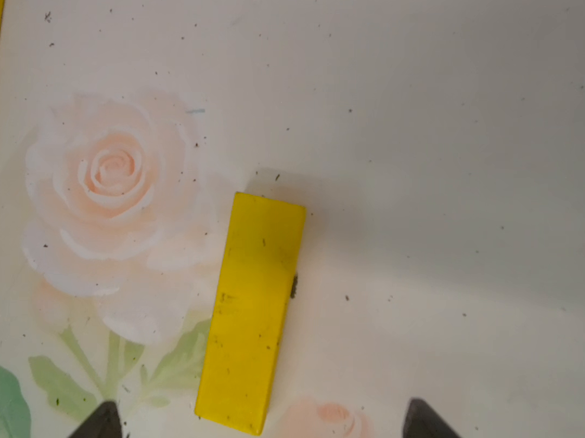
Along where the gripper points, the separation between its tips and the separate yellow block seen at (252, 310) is 0.058 m.
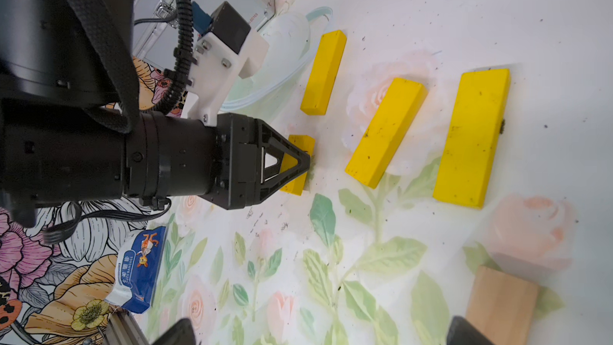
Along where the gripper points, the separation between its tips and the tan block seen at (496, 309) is 0.040 m.
